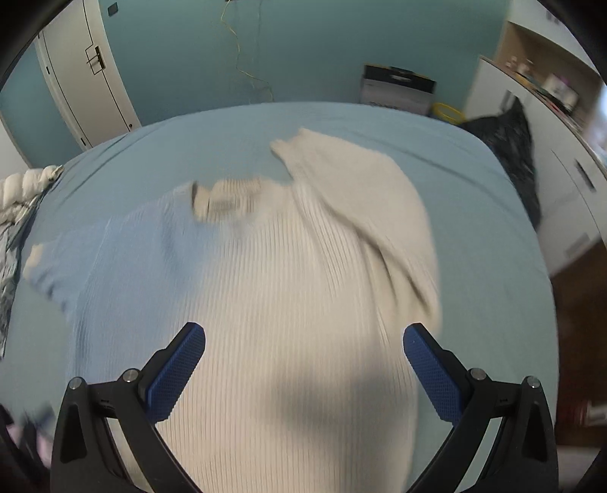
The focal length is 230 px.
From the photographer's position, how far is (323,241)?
315mm

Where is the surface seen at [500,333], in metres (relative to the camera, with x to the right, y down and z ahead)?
(0.294, 0.111, 0.249)

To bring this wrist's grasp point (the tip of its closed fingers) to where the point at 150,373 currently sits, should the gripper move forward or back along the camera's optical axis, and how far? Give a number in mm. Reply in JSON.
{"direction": "back", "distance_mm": 64}

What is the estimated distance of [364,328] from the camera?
25.6 centimetres

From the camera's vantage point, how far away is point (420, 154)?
44.9 cm

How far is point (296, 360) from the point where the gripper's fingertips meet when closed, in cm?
13.8

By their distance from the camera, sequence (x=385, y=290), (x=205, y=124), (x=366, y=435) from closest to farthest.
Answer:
1. (x=366, y=435)
2. (x=385, y=290)
3. (x=205, y=124)

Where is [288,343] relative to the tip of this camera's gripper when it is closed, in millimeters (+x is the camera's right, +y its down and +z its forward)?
(-21, 58, 124)

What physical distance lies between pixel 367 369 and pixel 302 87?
156.8 cm

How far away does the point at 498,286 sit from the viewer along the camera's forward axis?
0.29m

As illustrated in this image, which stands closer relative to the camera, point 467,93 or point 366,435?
point 366,435

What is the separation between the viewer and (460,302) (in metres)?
0.28

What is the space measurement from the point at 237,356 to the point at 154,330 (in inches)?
4.91

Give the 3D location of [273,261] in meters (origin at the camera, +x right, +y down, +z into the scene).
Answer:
(-0.042, 0.001, 0.303)

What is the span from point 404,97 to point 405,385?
155.8 centimetres

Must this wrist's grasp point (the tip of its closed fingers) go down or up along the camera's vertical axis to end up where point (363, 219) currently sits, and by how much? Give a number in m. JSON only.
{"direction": "up", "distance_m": 0.091}

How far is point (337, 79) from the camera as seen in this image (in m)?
1.14

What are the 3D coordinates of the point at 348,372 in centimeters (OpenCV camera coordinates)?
(4.7, 12.5, 23.6)

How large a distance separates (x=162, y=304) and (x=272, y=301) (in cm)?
15.6

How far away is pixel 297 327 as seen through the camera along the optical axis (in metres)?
0.26

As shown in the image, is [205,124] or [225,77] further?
[225,77]

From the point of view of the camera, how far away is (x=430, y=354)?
81mm

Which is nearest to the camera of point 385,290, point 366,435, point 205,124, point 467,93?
point 366,435

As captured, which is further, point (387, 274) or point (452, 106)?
point (452, 106)

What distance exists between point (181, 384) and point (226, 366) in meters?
0.18

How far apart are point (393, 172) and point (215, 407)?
405 millimetres

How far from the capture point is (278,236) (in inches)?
12.64
